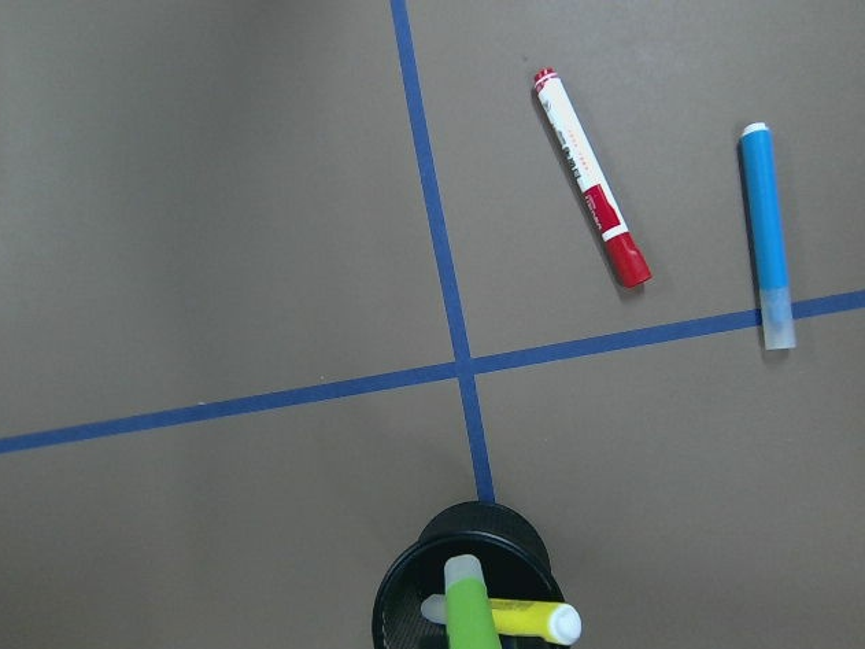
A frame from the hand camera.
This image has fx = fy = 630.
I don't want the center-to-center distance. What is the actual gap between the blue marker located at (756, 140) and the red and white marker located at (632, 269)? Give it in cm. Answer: 6.1
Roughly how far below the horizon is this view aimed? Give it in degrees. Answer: 81
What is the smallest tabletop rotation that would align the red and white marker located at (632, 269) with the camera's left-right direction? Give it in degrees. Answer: 68
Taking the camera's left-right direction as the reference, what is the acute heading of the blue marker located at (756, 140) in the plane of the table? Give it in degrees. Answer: 85
